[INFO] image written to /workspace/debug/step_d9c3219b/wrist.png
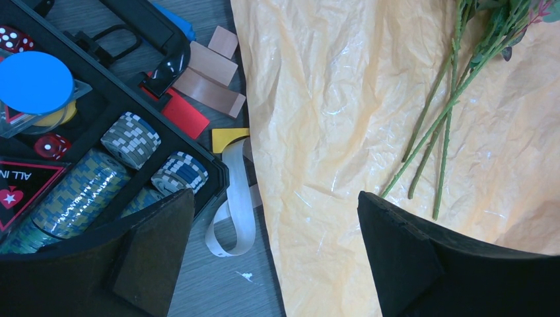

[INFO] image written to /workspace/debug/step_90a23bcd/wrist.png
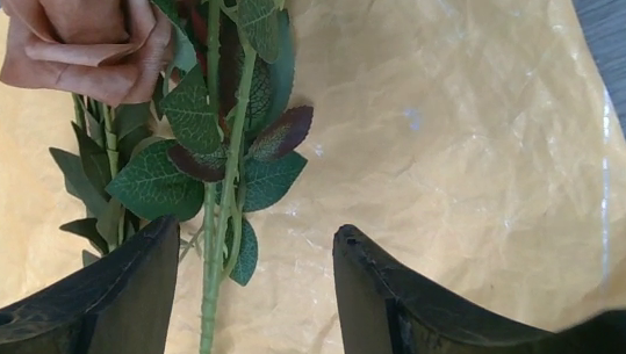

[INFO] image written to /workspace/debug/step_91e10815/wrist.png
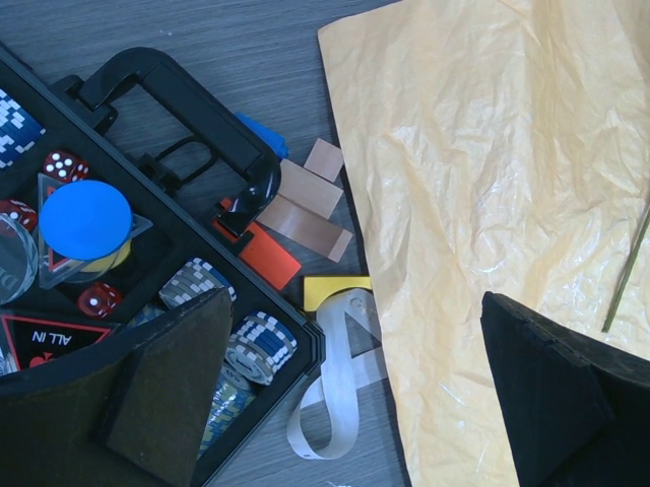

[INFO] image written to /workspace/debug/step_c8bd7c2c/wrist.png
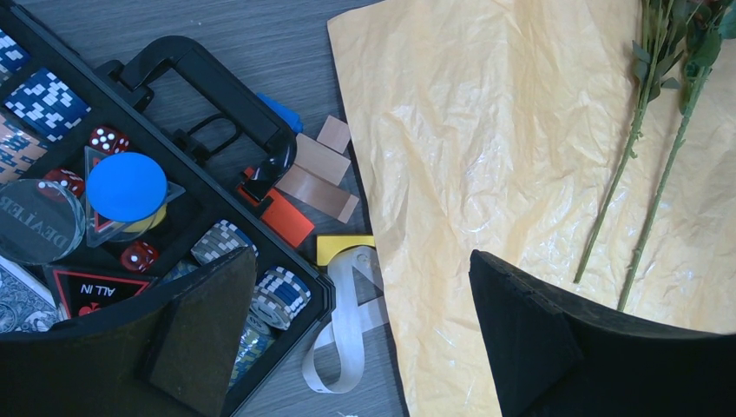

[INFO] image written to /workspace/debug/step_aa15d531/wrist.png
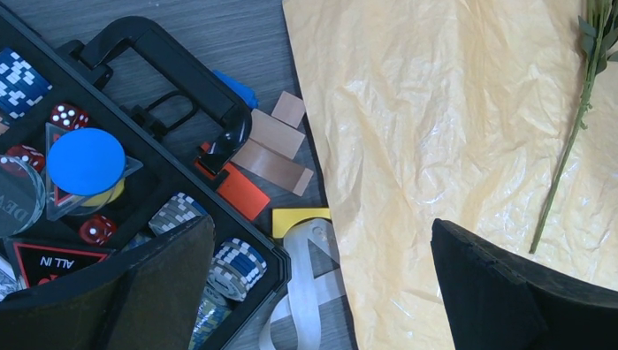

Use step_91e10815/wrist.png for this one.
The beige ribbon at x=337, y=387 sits 13.0 in from the camera.
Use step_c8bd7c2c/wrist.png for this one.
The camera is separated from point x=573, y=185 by 14.5 in.
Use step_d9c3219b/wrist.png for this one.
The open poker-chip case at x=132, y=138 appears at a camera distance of 9.1 in.
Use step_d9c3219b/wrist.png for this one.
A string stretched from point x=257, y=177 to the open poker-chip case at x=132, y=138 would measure 4.8 in.
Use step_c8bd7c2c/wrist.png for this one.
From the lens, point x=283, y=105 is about 13.2 in away.
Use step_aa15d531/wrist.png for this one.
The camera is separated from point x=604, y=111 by 15.4 in.
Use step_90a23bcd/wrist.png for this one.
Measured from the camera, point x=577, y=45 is 6.6 in away.
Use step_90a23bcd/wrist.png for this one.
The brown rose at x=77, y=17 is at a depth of 5.5 in.
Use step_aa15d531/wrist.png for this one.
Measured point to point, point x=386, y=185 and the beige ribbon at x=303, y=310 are 5.2 in apart.
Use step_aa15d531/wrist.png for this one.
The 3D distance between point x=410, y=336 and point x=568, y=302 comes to 12.3 in.
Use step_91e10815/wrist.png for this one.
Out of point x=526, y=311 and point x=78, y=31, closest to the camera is point x=526, y=311.
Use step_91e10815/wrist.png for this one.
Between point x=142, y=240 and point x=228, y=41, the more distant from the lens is point x=228, y=41.
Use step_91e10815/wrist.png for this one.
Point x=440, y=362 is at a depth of 13.3 in.
